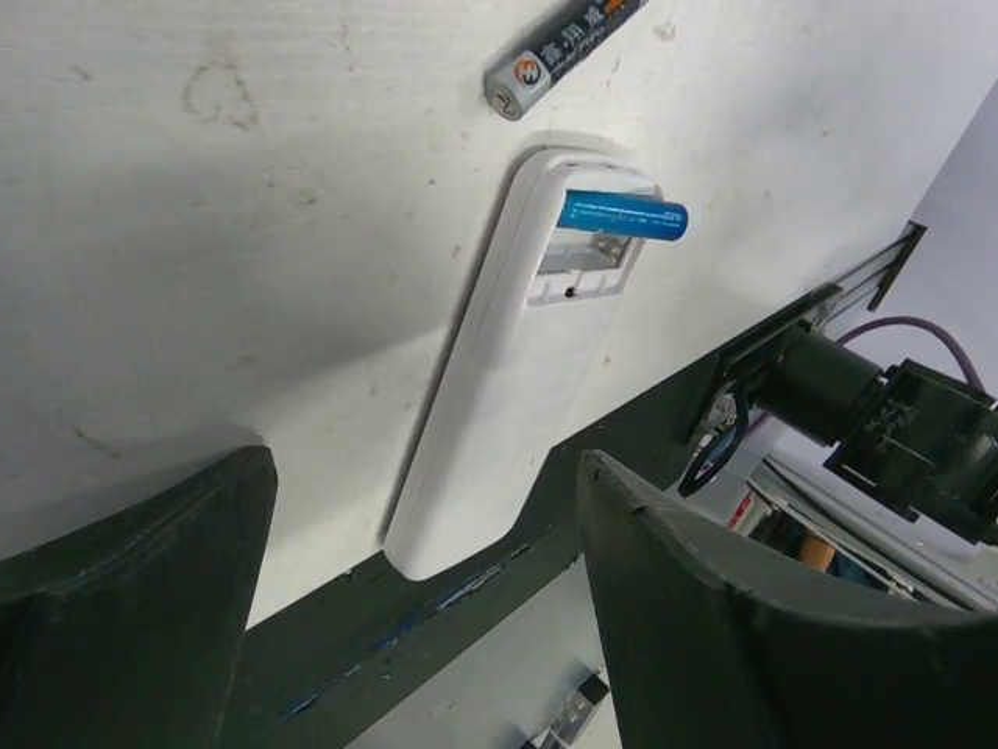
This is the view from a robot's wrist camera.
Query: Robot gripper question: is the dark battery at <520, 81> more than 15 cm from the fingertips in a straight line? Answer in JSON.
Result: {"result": false}
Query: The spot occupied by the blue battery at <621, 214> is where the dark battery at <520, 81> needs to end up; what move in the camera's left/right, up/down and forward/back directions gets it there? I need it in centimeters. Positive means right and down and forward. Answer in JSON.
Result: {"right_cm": 2.9, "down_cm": 1.7, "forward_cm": 3.5}
